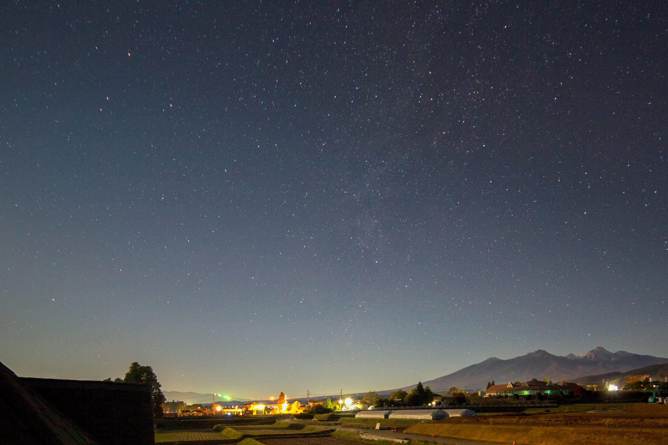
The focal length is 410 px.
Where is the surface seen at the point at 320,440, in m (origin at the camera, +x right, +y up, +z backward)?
(-1.65, -33.54, -62.85)

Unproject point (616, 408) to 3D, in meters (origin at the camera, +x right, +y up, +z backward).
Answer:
(53.43, -35.34, -72.75)

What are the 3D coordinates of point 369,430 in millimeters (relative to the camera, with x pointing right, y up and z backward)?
(6700, -37557, -72969)

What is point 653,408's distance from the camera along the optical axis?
6590 cm

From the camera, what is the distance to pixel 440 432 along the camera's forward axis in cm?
5947

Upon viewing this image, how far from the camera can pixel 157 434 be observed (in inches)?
3192

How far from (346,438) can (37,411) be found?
62.6 metres

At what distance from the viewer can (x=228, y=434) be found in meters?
76.0

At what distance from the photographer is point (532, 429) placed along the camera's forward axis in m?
44.3

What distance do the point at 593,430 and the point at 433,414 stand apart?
4167cm

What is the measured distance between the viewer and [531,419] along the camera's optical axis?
58575 millimetres

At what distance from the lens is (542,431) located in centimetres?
4261

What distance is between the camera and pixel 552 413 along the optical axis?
68467 millimetres

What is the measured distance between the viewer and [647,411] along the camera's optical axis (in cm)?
6040

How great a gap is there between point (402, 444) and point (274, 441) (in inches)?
803
